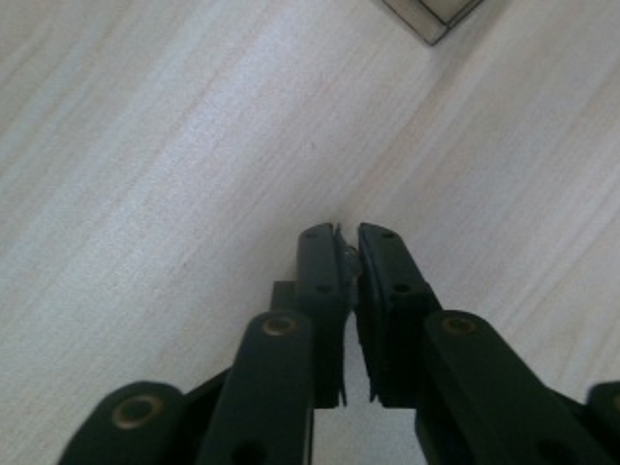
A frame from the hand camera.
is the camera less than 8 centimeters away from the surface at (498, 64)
no
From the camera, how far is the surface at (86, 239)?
10.4 centimeters
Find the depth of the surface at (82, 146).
10.3 centimeters
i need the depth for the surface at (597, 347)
12.2 centimeters
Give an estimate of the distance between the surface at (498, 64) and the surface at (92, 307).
12.6 centimeters
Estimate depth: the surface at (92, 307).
10.5 centimeters
